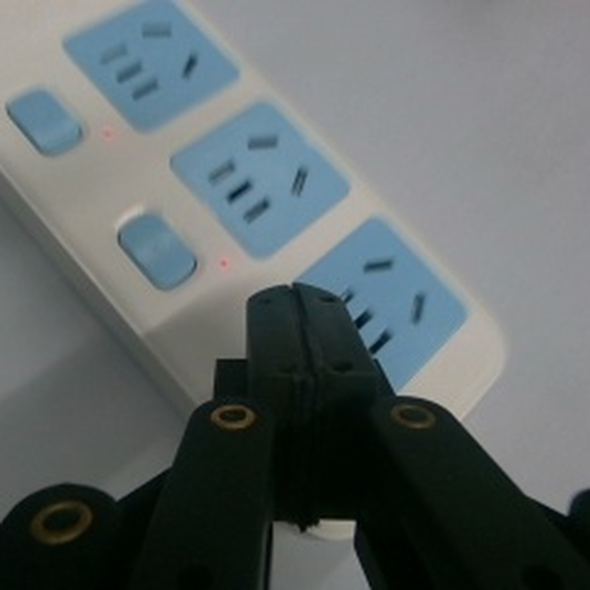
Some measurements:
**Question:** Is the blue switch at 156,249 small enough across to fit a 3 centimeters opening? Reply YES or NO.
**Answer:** YES

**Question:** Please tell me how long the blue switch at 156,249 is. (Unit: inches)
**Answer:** 0.7 inches

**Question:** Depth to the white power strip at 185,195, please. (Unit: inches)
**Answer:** 5.0 inches

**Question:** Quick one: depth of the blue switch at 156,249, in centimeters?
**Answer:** 12.1 centimeters

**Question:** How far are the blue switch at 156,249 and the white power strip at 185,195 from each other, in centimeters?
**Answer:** 1.6 centimeters

